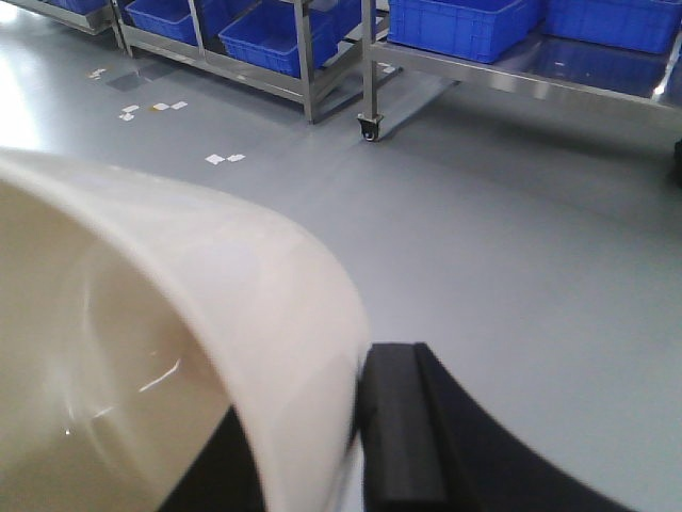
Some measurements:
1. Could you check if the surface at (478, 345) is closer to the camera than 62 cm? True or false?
False
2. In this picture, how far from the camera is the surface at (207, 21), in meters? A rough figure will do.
Its depth is about 2.38 m.
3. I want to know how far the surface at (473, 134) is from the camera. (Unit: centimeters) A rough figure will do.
Roughly 203 cm from the viewpoint.
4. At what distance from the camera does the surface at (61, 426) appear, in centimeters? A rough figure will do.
About 18 cm from the camera.
